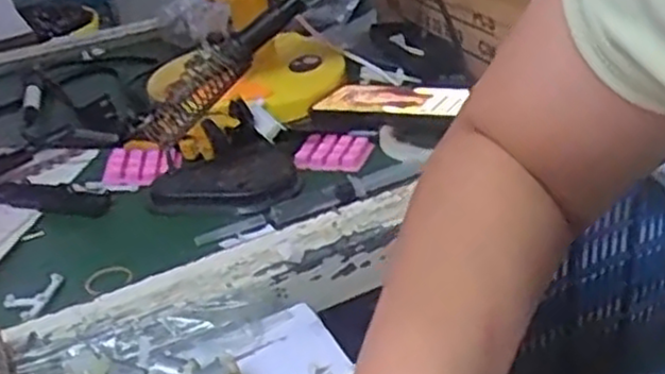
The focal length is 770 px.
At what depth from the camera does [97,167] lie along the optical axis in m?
0.68

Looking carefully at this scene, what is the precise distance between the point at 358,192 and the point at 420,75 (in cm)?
22.9

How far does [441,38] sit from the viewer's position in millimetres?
786

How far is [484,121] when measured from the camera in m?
0.39

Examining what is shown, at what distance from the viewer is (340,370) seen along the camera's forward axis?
0.43 metres

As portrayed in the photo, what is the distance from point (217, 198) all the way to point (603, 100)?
1.070ft

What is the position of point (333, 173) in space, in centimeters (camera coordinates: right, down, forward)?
(0.1, -1.0, 61.0)

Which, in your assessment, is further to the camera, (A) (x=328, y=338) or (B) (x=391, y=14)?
(B) (x=391, y=14)

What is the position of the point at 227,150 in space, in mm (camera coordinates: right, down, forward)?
(-87, -30, 658)

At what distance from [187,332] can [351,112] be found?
0.949 feet

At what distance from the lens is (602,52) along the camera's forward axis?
29.8 centimetres

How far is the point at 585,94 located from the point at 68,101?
2.087 feet

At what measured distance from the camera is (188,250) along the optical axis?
0.54 meters

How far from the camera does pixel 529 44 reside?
0.36 metres

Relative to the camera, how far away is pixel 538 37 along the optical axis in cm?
35.3

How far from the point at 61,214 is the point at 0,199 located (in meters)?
0.06

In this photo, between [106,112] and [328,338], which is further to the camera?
[106,112]

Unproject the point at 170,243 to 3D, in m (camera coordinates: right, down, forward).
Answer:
(-0.113, 0.040, 0.553)

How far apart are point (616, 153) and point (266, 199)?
293mm

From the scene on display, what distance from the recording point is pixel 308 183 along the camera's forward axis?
59.8 centimetres

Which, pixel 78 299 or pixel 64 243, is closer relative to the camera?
pixel 78 299

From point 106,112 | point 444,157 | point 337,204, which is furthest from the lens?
point 106,112

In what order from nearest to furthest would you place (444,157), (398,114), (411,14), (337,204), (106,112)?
(444,157) → (337,204) → (398,114) → (106,112) → (411,14)
